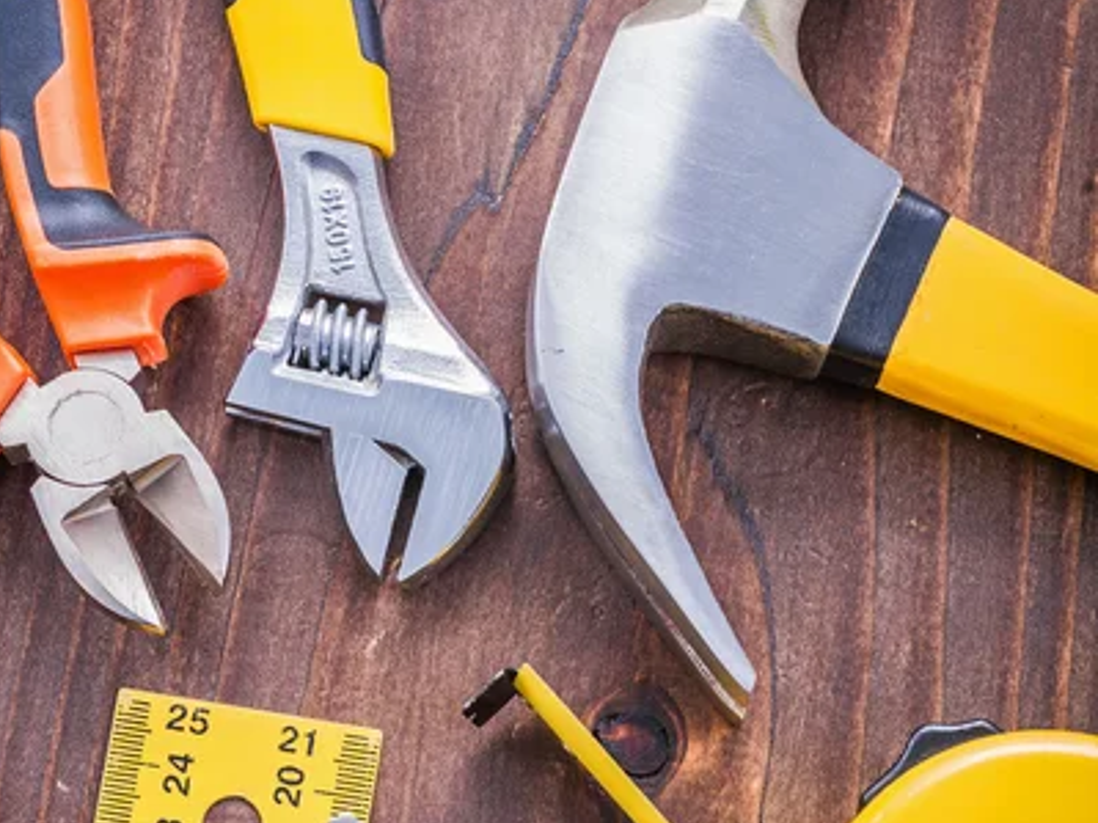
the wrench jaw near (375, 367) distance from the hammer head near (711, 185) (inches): 2
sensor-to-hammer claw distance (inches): 17
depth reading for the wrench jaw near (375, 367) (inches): 17
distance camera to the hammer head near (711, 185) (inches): 17
